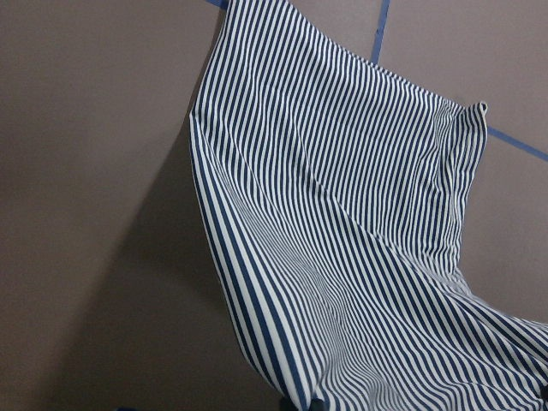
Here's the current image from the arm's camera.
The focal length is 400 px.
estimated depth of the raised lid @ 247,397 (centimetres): no raised lid in this image
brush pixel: not in view
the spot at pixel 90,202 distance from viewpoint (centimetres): 34.9
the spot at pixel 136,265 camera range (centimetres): 35.8
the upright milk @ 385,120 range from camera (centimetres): upright milk not found
